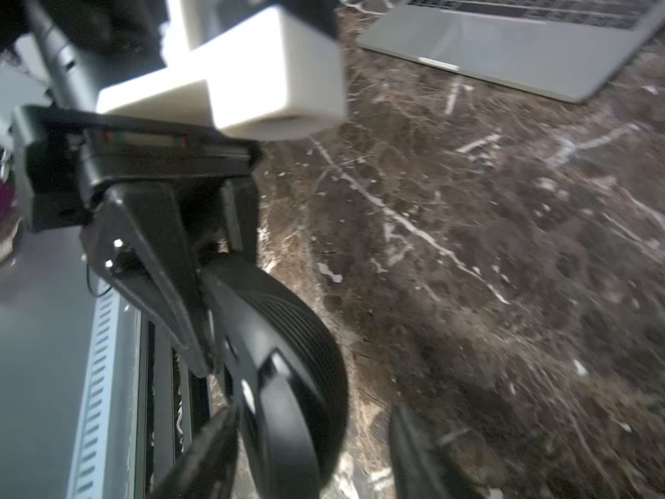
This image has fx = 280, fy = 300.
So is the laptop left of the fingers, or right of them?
right

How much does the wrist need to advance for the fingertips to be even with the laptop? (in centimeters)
30.1

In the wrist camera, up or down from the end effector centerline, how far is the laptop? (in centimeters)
up by 14.2

